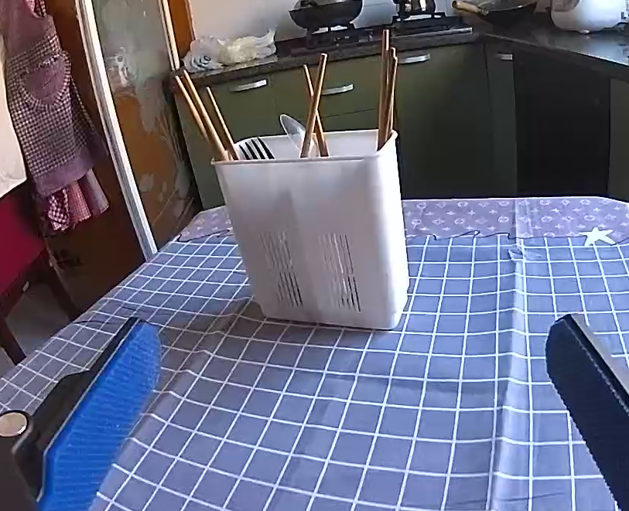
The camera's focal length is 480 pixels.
Work out how far the point at column 100, row 81 is from the camera's viewpoint. Give it in cm.

120.1

I need to know which is nearer the camera, the point at column 138, row 94 or the point at column 155, row 396.

point at column 155, row 396

Which is further off, the point at column 588, row 176 or the point at column 400, row 386?

point at column 588, row 176

Checking: how far is the point at column 394, row 191 from my camera right now in cm?

35.3

Straight-line distance, the point at column 138, row 94 to the point at column 588, row 176 in cm?

146.1

